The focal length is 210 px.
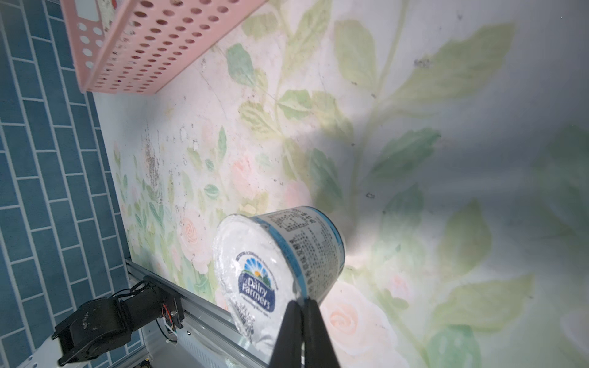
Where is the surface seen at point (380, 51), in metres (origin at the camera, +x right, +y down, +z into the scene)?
(0.051, -0.079, 0.126)

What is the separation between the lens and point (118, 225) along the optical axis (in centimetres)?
65.3

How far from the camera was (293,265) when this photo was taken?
9.3 cm

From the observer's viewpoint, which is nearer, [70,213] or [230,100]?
[230,100]

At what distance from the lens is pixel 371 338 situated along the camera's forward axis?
0.539 ft

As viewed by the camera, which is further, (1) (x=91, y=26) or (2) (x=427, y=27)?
(1) (x=91, y=26)

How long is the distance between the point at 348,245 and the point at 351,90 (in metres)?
0.106

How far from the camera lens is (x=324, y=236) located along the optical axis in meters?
0.121

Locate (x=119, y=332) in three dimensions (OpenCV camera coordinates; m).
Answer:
(-0.323, 0.239, 0.373)

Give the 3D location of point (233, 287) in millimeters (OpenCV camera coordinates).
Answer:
(-37, 52, 119)

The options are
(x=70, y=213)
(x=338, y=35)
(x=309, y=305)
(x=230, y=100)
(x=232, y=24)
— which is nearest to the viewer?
(x=309, y=305)

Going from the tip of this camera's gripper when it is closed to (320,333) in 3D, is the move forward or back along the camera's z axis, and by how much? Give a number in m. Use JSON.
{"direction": "back", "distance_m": 0.023}

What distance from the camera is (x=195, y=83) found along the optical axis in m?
0.256

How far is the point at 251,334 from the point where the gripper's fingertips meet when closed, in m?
0.040

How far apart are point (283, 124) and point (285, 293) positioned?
0.132m

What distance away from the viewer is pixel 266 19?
0.173 metres

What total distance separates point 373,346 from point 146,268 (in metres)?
0.598

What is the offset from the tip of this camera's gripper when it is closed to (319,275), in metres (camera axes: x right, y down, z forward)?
(0.010, -0.010, 0.009)

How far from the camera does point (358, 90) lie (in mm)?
138

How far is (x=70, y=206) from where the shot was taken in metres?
0.574

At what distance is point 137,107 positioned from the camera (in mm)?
386

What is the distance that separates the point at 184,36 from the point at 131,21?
4.3 cm

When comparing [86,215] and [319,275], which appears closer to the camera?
[319,275]

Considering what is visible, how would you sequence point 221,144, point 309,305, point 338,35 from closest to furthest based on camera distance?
point 309,305 < point 338,35 < point 221,144

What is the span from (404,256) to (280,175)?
0.116 metres

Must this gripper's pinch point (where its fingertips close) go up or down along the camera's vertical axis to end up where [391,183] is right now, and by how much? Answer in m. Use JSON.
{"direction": "up", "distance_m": 0.055}

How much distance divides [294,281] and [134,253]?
689 millimetres
